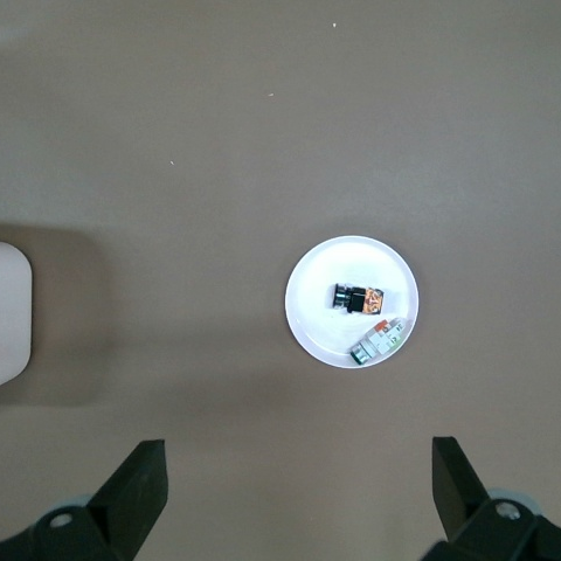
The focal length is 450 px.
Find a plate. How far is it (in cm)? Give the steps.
Pixel: (347, 260)
Edge pixels: (285, 302), (417, 302)
Size in the image = 417 - 285 = 132 px
Physical size ≈ 18.6 cm
Depth = focal length × physical size / size in the image = 450 × 18.6 / 132 = 63.4 cm
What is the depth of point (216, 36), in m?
0.625
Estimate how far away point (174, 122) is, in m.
0.633
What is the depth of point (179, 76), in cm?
62.9
